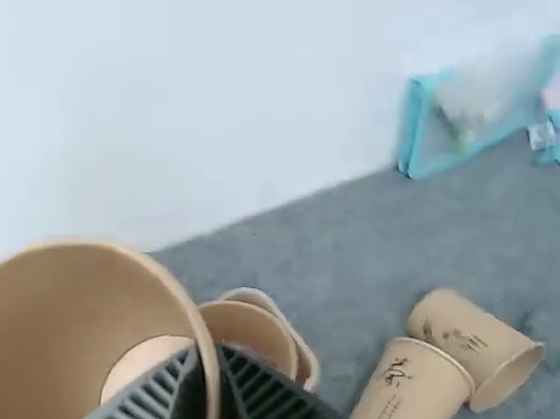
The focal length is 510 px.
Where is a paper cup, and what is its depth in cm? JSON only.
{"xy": [498, 355], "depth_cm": 37.4}
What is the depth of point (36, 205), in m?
0.46
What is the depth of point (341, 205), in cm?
56.8
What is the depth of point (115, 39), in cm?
39.4
